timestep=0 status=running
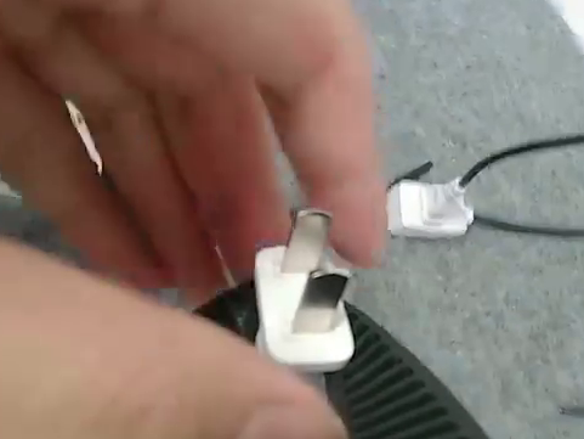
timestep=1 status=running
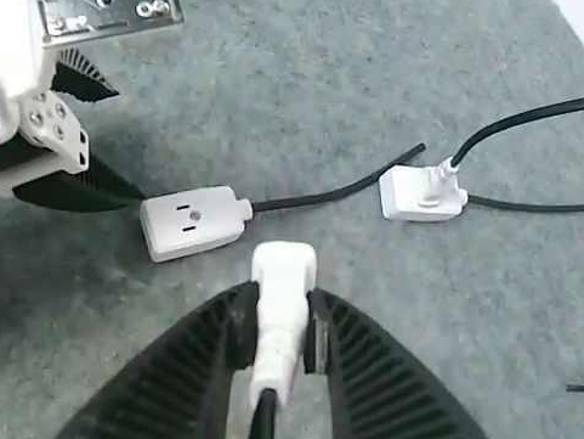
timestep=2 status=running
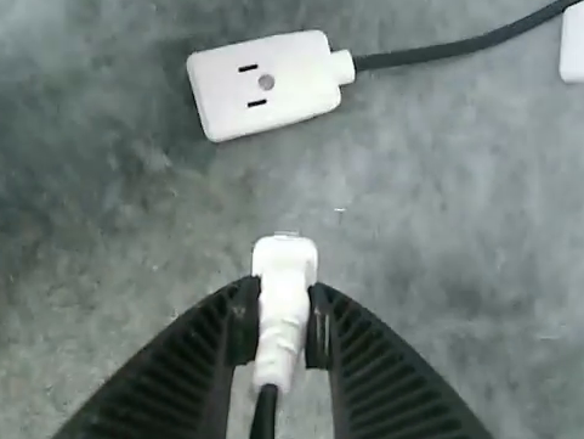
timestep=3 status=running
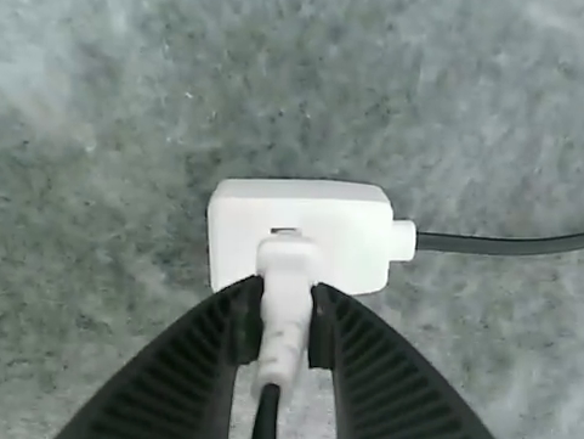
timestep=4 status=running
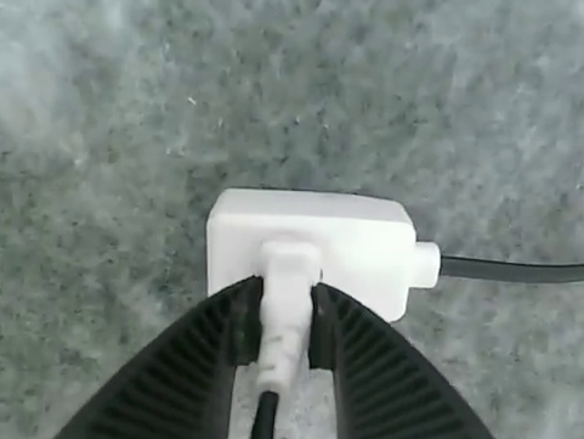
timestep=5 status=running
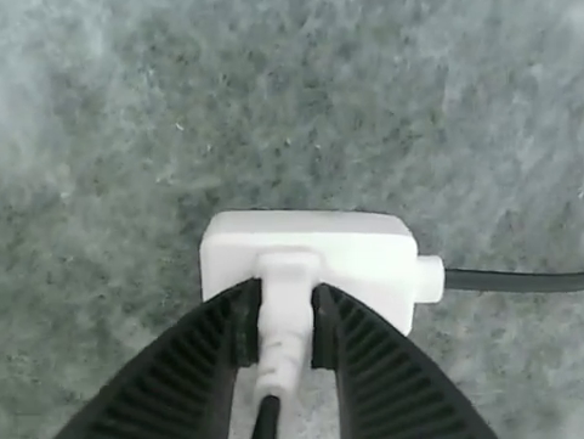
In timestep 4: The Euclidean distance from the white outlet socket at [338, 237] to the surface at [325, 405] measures 6.3 cm.
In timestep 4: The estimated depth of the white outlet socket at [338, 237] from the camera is 12.6 cm.
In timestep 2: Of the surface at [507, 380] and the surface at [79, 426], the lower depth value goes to the surface at [79, 426].
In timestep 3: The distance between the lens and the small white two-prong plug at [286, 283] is 13.0 cm.
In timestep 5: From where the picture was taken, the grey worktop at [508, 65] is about 11.5 cm away.
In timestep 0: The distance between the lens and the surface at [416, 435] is 9.0 cm.
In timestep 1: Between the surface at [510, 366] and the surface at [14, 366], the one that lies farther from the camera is the surface at [510, 366].
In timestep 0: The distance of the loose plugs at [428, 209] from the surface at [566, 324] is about 13.1 cm.
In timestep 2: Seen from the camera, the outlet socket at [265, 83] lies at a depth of 18.9 cm.
